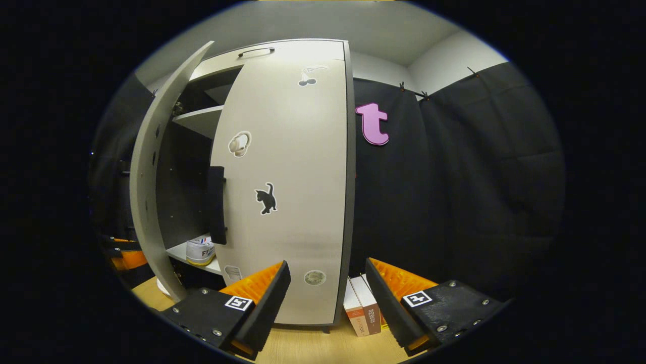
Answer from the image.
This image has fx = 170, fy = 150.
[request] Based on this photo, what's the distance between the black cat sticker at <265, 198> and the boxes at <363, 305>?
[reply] Roughly 504 millimetres.
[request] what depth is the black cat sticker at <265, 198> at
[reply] Somewhere near 367 millimetres.
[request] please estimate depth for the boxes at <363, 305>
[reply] Somewhere near 385 millimetres.
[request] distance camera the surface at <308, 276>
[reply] I'd estimate 377 millimetres.
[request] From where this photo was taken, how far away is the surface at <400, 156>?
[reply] It's about 1135 millimetres away.
